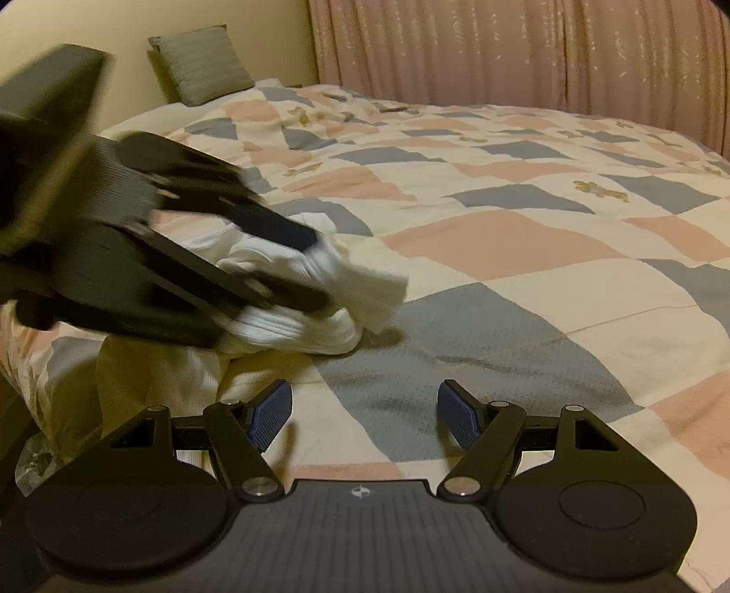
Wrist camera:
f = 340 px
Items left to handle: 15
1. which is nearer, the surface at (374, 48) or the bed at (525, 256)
The bed at (525, 256)
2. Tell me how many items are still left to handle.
There are 15 items left to handle.
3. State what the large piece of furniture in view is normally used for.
Sleeping or resting
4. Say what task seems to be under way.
A white cloth item seems to be being handled on a bed by black grippers.
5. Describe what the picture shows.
A black gripper reaches in from the left by a bunched white cloth on a bed with a patterned cover, with a grey cushion and a curtain behind and another black gripper's jaws at the bottom.
